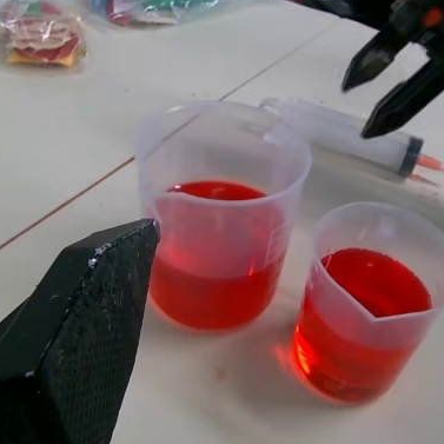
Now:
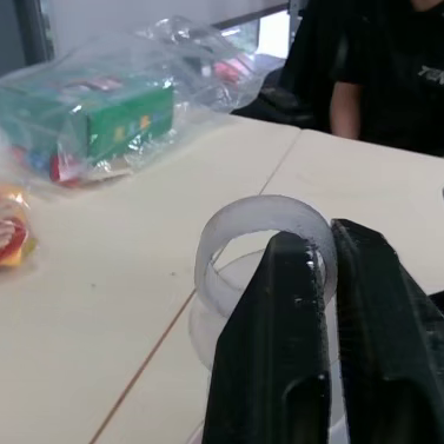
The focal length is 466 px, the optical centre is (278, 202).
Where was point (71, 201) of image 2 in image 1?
[120, 35]
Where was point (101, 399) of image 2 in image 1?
[117, 154]
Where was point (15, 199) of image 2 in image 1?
[74, 18]
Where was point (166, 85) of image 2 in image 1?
out of view
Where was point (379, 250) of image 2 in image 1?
on the gripper
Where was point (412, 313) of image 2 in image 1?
on the gripper
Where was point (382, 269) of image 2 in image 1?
on the gripper
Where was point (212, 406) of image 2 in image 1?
on the gripper
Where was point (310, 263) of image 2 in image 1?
on the gripper
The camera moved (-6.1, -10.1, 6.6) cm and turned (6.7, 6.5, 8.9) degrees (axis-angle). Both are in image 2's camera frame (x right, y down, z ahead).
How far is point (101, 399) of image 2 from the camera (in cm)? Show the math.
Match in image 1: (117, 154)
Lens distortion: small
With the camera's turn undone = (117, 154) rotated by (-6.7, -6.5, -8.9) degrees = (54, 238)
Parallax in y = 238 − 399 = -161 px
Pixels from centre = 238 − 202 = 36 px
Depth = (focal length × move down − pixels from centre × move ahead) ÷ parallax = (466 × (-10.1) − 36 × 6.6) ÷ (-161) = (-4706.6 − 237.6) ÷ (-161) = -4944.2 ÷ (-161) = 30.7 cm
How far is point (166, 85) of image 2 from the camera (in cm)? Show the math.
Match in image 1: out of view, so can't triangulate
Depth by eye ≈ 58.3 cm
